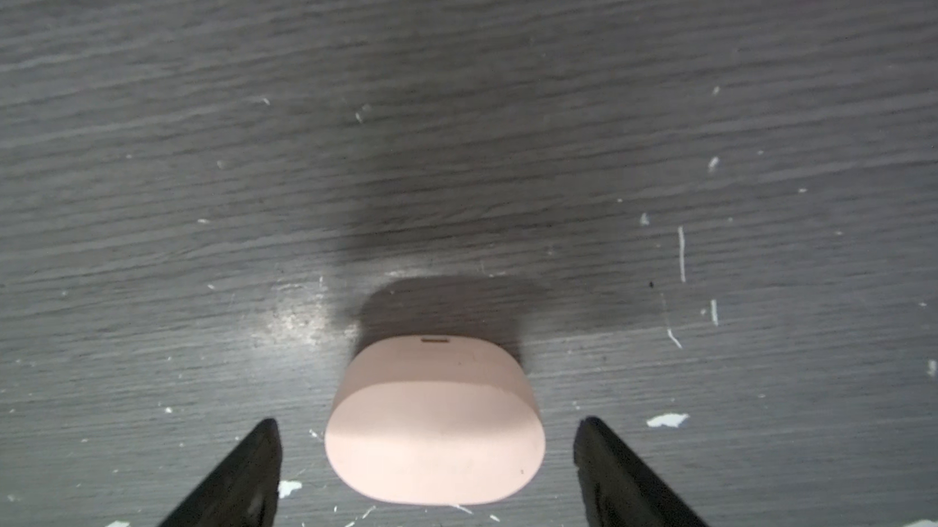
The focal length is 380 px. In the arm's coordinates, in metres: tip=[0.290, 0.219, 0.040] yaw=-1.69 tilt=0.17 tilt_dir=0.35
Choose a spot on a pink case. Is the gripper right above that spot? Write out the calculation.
Pink case: pixel (442, 366)
Where the gripper would land: (431, 431)
Offset right in the picture ≈ 0.003 m
Offset up in the picture ≈ 0.012 m
Picture right, in the arm's axes = (cos(yaw), sin(yaw)) = (cos(-1.69), sin(-1.69)) = (-0.119, -0.993)
Picture up, in the arm's axes = (-sin(yaw), cos(yaw)) = (0.993, -0.119)
Move = offset right × picture right + offset up × picture up = 0.003 × (-0.119, -0.993) + 0.012 × (0.993, -0.119) = (0.012, -0.004) m
New position = tip + move = (0.290, 0.219) + (0.012, -0.004) = (0.302, 0.215) m
Length of the move = √(0.012² + (-0.004)²) = 0.013 m
Lined up (within 0.02 m)? 0.013 < 0.02, so yes
